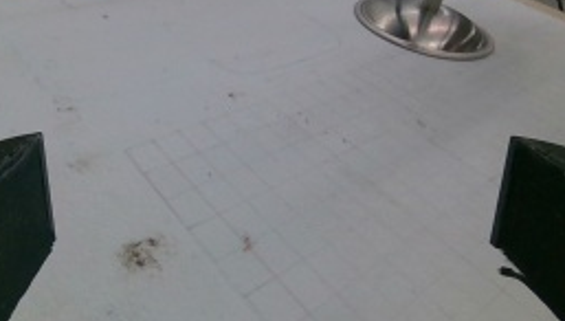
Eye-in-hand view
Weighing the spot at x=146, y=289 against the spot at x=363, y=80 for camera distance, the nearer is the spot at x=146, y=289.
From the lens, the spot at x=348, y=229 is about 0.278 m away.
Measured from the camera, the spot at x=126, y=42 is 0.381 m away.
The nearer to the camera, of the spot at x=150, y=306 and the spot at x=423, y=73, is the spot at x=150, y=306.
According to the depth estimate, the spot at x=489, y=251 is 0.289 m from the camera.
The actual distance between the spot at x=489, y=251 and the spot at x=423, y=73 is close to 0.202 m.
